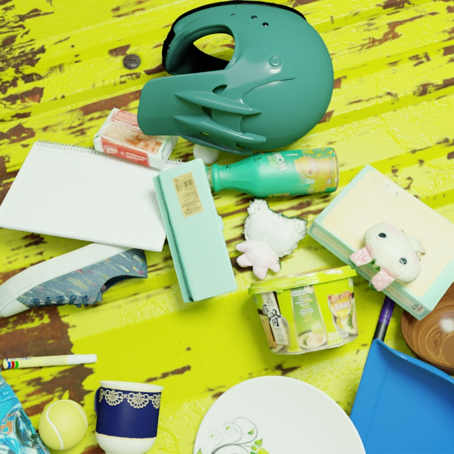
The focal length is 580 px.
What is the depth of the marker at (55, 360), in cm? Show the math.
Edges: (2, 363), (96, 358)
True span across the line of sight ≈ 13.6 cm
Span in pixels = √((96 - 2)² + (363 - 358)²) = 94 px
Depth = focal length · true span / span in pixels = 580 · 13.6 / 94 = 83.9 cm
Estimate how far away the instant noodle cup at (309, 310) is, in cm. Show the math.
Edges: (249, 292), (356, 273)
True span across the line of sight ≈ 14.4 cm
Span in pixels = √((356 - 249)² + (292 - 273)²) = 109 px
Depth = focal length · true span / span in pixels = 580 · 14.4 / 109 = 76.6 cm
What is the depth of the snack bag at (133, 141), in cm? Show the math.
Edges: (100, 127), (170, 153)
True span across the line of sight ≈ 11.6 cm
Span in pixels = √((170 - 100)² + (153 - 127)²) = 75 px
Depth = focal length · true span / span in pixels = 580 · 11.6 / 75 = 89.7 cm
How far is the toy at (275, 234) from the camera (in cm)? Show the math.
Edges: (292, 217), (260, 279)
True span across the line of sight ≈ 10.2 cm
Span in pixels = √((292 - 260)² + (279 - 217)²) = 70 px
Depth = focal length · true span / span in pixels = 580 · 10.2 / 70 = 84.5 cm
